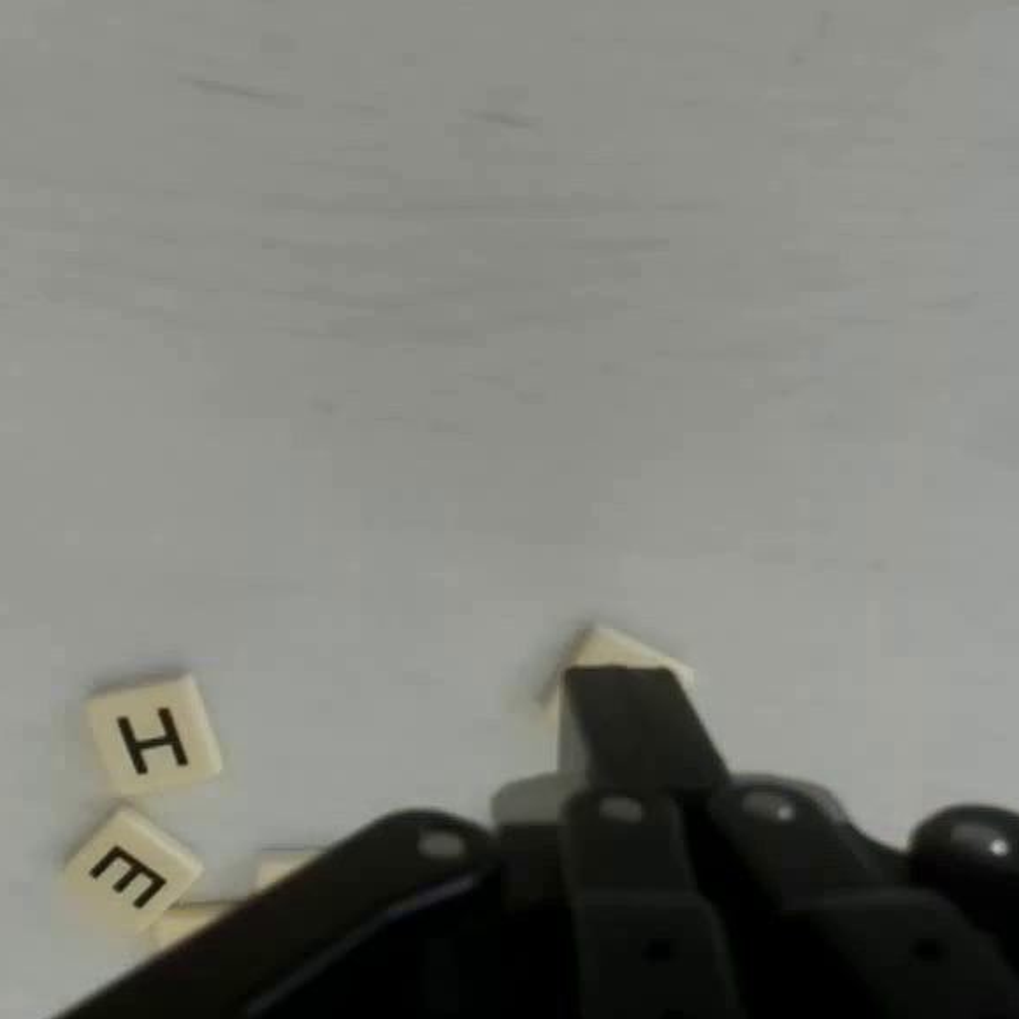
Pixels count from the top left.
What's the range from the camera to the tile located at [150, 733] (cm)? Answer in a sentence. From the lens, the tile located at [150, 733] is about 20.9 cm away.
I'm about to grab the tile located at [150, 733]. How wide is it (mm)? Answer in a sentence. The true width of the tile located at [150, 733] is 20 mm.
